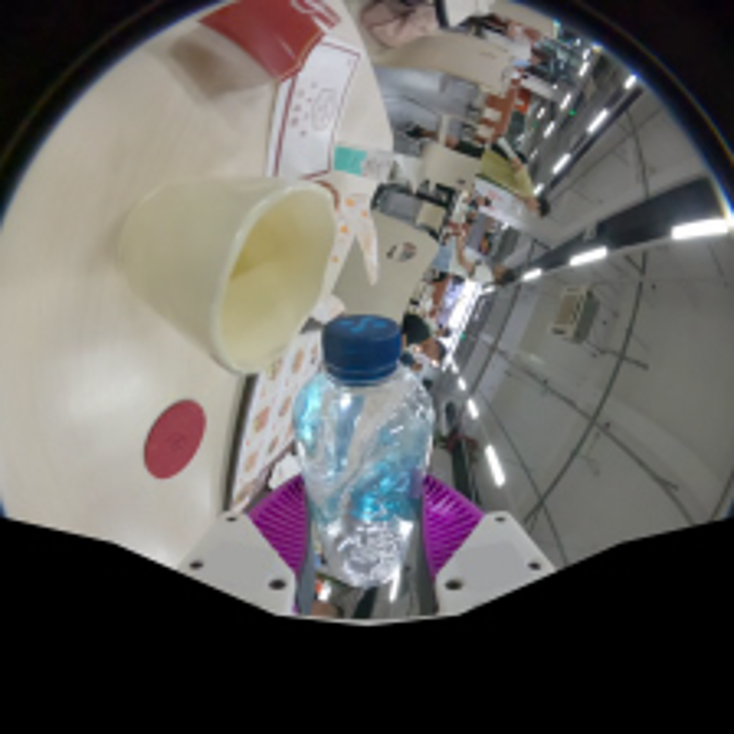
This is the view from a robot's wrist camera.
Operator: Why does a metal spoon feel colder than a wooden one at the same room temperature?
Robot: Metal conducts heat away from your hand faster than wood does.
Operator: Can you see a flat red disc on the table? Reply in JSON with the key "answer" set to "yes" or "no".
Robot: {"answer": "yes"}
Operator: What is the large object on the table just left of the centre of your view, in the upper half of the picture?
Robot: A pale yellow cup
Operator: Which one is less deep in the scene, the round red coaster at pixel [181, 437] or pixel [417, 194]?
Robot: the round red coaster at pixel [181, 437]
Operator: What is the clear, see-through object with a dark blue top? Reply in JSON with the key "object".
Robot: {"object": "plastic bottle"}
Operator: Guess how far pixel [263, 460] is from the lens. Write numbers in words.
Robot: forty-eight centimetres
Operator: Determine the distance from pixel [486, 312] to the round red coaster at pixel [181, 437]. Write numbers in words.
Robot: seven hundred seventy-nine centimetres
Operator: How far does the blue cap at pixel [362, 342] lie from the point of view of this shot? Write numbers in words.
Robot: eight centimetres
